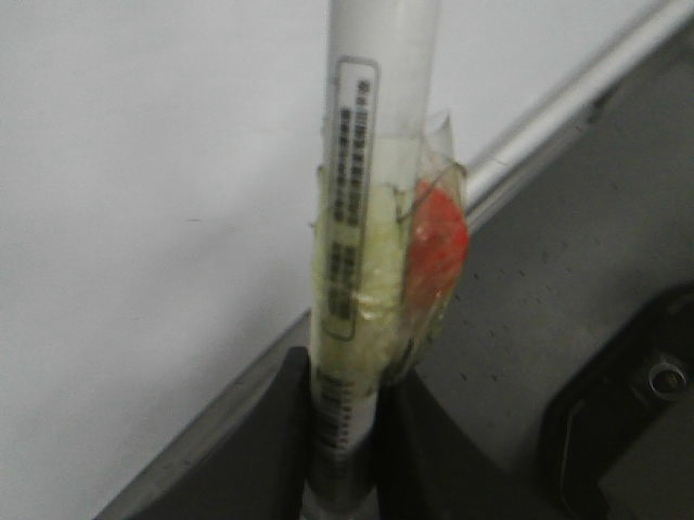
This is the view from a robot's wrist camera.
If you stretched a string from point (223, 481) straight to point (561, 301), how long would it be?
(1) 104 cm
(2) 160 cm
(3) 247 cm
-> 1
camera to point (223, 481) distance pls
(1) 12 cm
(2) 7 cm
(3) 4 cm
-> 2
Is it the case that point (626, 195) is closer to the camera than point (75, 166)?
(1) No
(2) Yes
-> 1
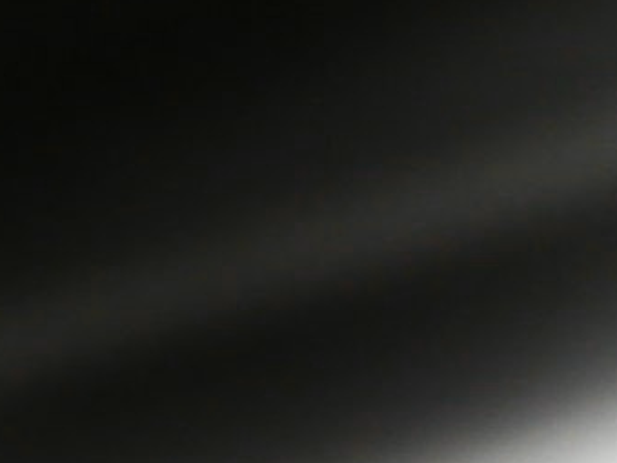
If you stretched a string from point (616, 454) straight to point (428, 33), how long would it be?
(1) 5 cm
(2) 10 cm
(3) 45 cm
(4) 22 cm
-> 1
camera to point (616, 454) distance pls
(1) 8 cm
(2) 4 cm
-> 1
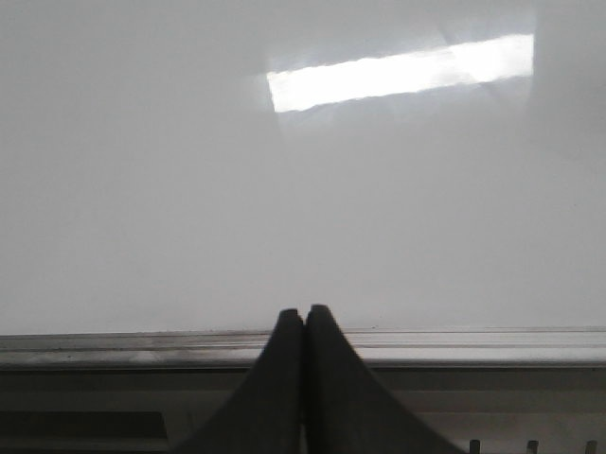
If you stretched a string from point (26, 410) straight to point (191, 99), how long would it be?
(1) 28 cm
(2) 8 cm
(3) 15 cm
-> 1
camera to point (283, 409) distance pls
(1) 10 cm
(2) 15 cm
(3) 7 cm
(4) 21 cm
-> 3
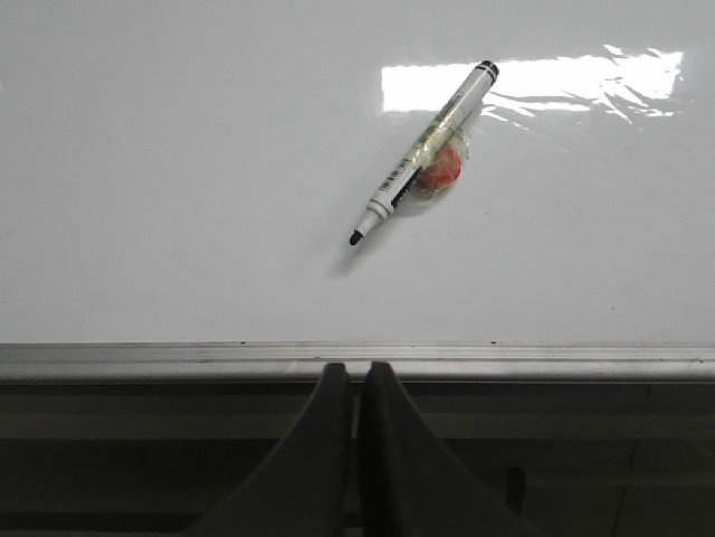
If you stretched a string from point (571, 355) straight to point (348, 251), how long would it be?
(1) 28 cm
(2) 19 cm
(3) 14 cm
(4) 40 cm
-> 3
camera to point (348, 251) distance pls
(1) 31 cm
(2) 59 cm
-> 1
